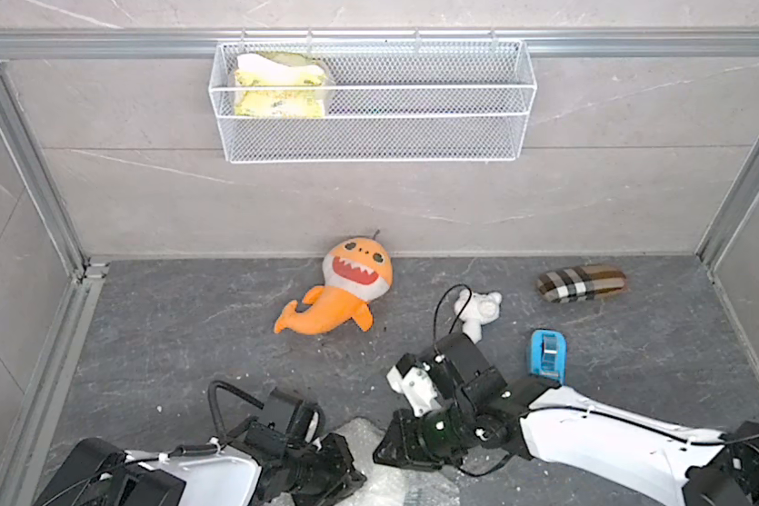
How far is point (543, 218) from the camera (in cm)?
119.8
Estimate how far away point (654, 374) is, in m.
1.073
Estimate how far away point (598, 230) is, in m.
1.227
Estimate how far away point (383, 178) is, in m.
1.128
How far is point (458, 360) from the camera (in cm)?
71.7
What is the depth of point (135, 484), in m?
0.530
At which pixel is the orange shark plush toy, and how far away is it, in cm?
(356, 271), 109.5 cm
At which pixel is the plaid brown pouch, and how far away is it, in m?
(573, 282), 1.144 m
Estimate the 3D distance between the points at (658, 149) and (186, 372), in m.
0.850
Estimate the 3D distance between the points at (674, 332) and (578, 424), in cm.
62.8
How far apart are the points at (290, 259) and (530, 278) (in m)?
0.441
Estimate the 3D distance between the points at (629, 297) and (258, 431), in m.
0.738
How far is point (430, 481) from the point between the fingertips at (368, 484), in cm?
8.6
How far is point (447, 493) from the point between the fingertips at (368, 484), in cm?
11.2
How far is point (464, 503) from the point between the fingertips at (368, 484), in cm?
13.6
